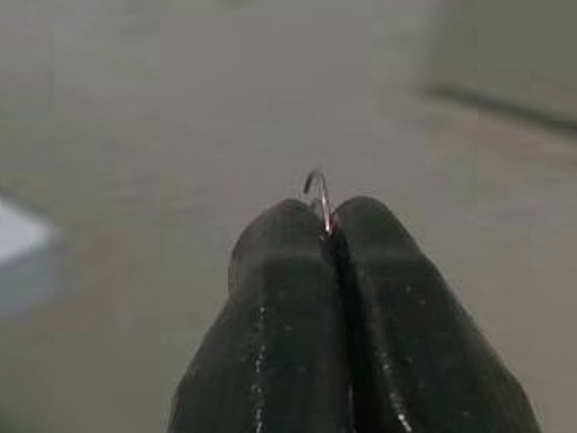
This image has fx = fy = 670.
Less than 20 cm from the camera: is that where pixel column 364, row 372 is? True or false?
true
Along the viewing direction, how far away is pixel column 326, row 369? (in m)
0.063 m
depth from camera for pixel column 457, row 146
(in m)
0.361 m
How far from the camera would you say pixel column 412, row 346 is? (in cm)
6.5 cm
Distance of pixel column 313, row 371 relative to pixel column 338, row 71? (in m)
0.342 m
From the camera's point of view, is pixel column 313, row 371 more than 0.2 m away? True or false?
false
